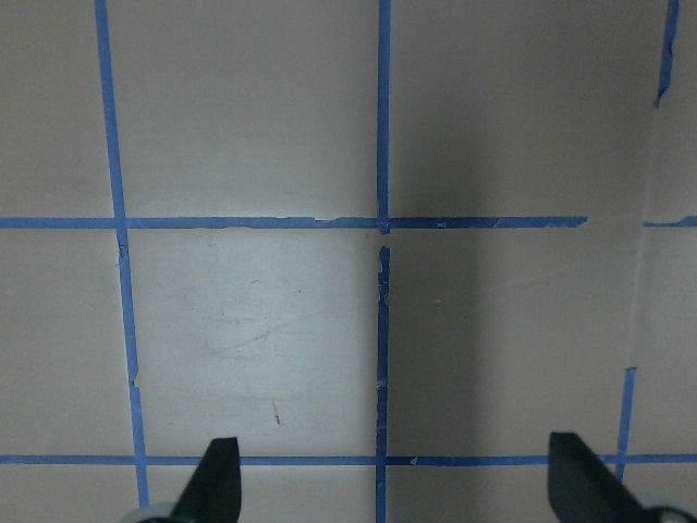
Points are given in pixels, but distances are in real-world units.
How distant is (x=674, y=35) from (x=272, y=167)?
13.97 inches

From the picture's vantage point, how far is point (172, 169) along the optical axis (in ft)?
1.449

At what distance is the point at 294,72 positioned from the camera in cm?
42.6

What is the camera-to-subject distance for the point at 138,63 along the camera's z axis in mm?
423

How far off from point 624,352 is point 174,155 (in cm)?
44.9

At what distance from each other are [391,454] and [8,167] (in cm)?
43.7

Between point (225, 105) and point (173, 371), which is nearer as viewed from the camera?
point (225, 105)

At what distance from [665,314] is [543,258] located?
5.13 inches

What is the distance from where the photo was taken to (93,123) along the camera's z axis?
0.433 m

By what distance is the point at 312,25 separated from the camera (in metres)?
0.418

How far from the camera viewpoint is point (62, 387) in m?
0.482

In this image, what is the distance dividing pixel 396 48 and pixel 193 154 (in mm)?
194

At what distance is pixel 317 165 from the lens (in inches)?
17.41

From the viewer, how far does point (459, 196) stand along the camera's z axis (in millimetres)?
449

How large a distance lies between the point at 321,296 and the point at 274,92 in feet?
0.600

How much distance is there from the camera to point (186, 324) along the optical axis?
471 millimetres

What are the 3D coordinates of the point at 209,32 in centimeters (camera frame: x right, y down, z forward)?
(-12.1, -18.8, 41.8)

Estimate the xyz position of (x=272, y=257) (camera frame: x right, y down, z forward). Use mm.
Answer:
(-76, -2, 459)

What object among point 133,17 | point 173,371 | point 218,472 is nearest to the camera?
point 218,472

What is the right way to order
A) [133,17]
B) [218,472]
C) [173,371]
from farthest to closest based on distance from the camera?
[173,371] > [133,17] > [218,472]

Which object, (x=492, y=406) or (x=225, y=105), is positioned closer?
(x=225, y=105)

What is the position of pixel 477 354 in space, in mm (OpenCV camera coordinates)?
(113, 89, 479)
